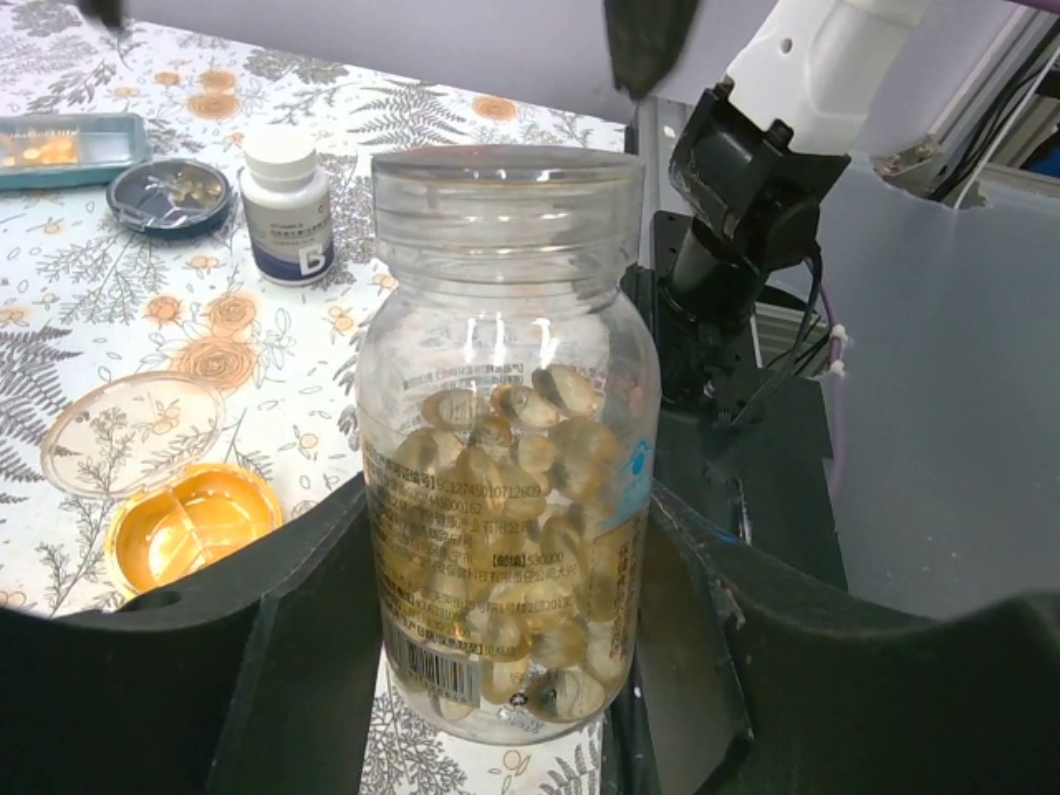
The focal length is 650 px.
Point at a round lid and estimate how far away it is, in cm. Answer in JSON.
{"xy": [138, 429], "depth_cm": 33.7}
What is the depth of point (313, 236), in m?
0.393
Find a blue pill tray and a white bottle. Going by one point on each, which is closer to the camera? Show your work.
Blue pill tray: at (108, 141), depth ≈ 45.4 cm
White bottle: at (282, 181), depth ≈ 36.1 cm
Comparison: 36.1 < 45.4
Closer to the camera: white bottle
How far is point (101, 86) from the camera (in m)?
0.518
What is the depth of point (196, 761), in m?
0.062
